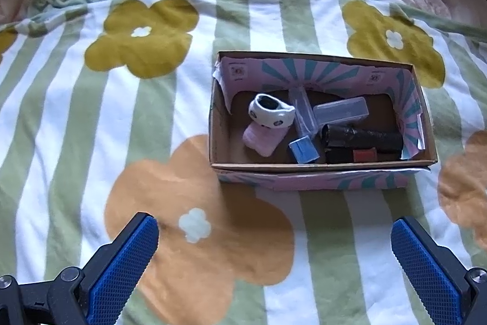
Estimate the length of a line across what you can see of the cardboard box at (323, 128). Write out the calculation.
Actual span ≈ 20.4 cm
Endpoints: (321, 189), (326, 55)
Apparent span = √((326 − 321)² + (189 − 55)²) = 134 px
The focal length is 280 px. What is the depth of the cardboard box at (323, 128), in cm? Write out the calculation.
Depth = focal length × actual span / apparent span = 280 × 20.4 / 134 = 42.6 cm
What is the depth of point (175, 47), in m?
0.492
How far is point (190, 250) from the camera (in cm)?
35.4
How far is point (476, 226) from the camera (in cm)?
40.2
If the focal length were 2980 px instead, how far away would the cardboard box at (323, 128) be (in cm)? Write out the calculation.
Depth = focal length × actual span / apparent span = 2980 × 20.4 / 134 = 453.7 cm
